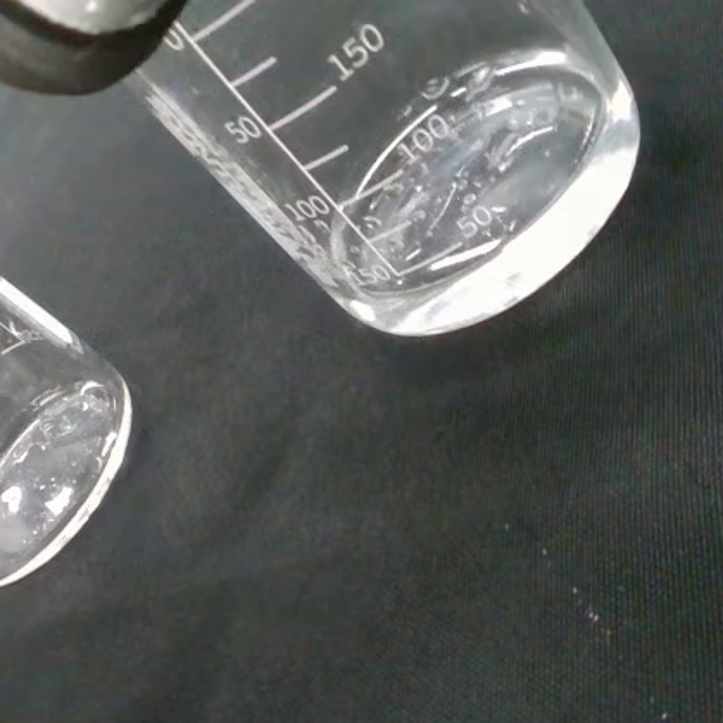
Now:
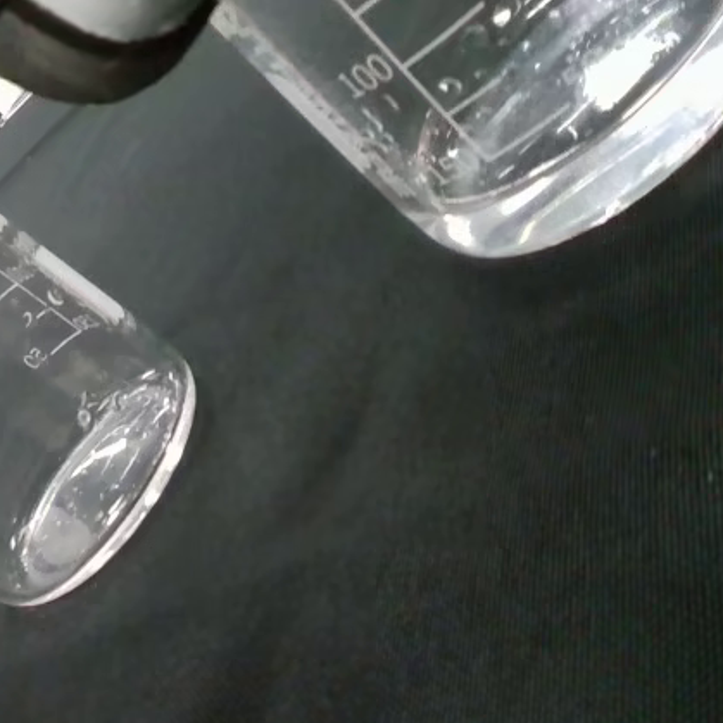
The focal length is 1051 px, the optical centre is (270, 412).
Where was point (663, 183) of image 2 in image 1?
[527, 298]
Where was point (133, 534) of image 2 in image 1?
[77, 533]
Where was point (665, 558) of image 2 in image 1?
[511, 610]
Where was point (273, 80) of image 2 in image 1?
[224, 187]
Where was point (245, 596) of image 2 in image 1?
[184, 602]
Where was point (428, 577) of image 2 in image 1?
[337, 604]
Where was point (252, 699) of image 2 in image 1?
[193, 691]
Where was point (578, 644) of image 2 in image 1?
[448, 669]
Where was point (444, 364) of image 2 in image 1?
[351, 422]
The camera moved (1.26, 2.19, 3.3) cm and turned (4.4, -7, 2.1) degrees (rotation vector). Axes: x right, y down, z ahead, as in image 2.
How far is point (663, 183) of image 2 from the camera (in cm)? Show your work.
In image 1: (527, 298)
Lens distortion: small
Without the rotation = (527, 298) rotated by (-4.4, 7, -2.1) degrees = (663, 364)
Shift in y = 364 - 183 = 181 px
Pixels from centre = 364 - 412 = -48 px
Depth = (focal length * move down - pixels from centre * move ahead) / shift = (1051 * 2.19 - (-48) * 3.3) / 181 = (2301.69 - (-158.4)) / 181 = 2460.09 / 181 = 13.6 cm
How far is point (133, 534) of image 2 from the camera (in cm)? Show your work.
In image 1: (77, 533)
Lens distortion: small
Without the rotation = (77, 533) rotated by (-4.4, 7, -2.1) degrees = (212, 618)
Shift in y = 618 - 534 = 84 px
Pixels from centre = 618 - 412 = 206 px
Depth = (focal length * move down - pixels from centre * move ahead) / shift = (1051 * 2.19 - 206 * 3.3) / 84 = (2301.69 - 679.8) / 84 = 1621.89 / 84 = 19.3 cm
